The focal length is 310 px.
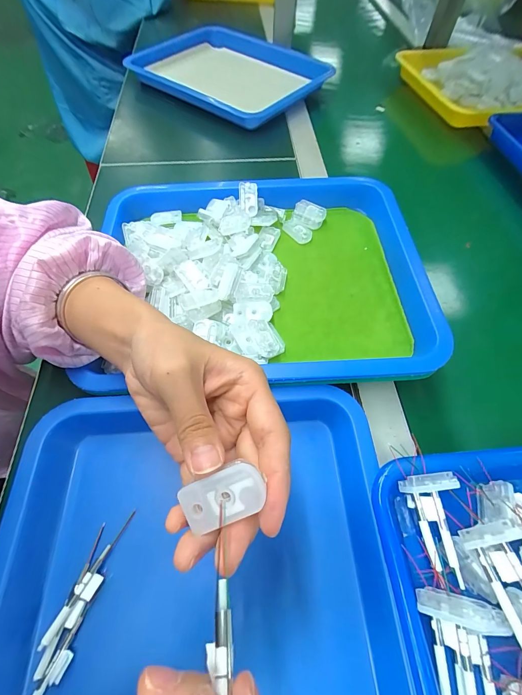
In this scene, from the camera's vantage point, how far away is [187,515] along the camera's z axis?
0.13m

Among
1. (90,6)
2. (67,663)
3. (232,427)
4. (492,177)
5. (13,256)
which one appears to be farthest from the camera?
(90,6)

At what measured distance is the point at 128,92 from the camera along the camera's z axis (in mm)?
598

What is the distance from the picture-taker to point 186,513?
13.2cm

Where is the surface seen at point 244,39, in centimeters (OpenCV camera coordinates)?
(-3.6, -65.4, 64.4)

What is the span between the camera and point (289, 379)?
0.25m

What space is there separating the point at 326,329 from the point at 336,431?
98mm

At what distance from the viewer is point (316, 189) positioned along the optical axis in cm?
37.1

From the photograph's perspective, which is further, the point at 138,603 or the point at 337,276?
the point at 337,276

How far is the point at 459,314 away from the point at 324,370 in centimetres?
78.3

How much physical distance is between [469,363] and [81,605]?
948 millimetres

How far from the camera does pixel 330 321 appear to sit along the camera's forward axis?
30.2 centimetres

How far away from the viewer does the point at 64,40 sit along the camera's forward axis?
0.84 m

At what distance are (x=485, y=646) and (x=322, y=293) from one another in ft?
0.92

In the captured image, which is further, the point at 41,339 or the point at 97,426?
the point at 97,426

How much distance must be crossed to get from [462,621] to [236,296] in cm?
27.5

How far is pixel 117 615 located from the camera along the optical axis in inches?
8.25

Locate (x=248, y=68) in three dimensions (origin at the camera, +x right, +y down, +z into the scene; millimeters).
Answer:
(-27, -592, 645)

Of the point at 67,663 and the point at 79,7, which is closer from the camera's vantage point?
the point at 67,663

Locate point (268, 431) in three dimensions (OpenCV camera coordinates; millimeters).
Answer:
(4, 40, 147)

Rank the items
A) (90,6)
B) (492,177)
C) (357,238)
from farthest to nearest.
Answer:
(90,6) → (492,177) → (357,238)

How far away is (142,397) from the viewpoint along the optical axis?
0.19 metres

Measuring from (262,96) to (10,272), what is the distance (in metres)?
0.72
